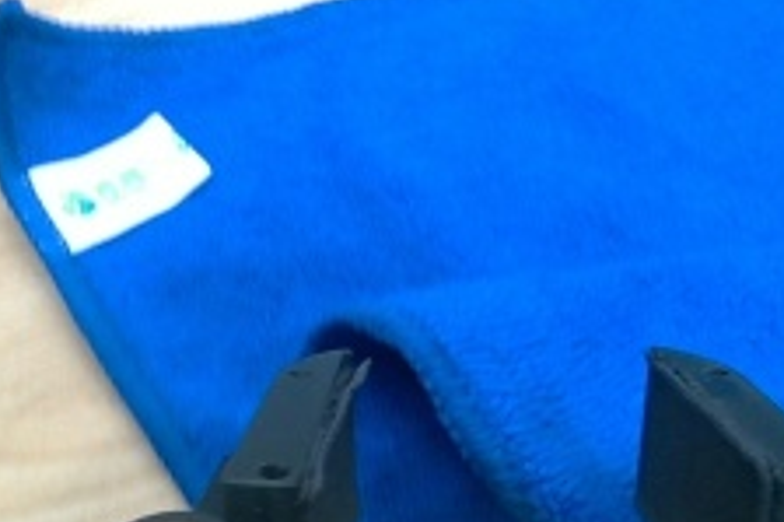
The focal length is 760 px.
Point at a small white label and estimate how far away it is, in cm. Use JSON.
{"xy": [113, 183], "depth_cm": 16.6}
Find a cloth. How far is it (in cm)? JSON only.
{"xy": [502, 457], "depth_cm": 10.7}
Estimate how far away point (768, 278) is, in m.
0.17
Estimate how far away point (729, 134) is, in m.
0.20
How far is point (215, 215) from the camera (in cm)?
16.5
